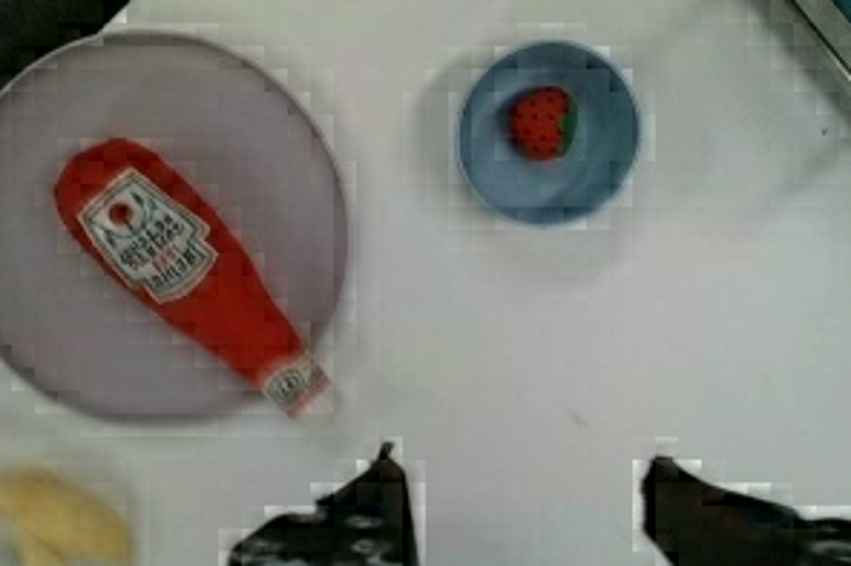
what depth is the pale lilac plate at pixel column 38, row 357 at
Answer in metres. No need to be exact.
I'd say 0.54 m.
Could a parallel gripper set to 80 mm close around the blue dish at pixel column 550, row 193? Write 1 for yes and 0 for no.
0
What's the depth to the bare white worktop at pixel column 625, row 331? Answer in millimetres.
About 567 mm from the camera.
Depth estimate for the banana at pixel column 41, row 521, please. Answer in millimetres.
Its depth is about 546 mm.
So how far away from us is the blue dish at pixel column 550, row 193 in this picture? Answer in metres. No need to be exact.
0.54 m or so.
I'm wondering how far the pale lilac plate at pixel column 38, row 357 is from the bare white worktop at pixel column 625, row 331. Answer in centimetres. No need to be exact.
Close to 37 cm.
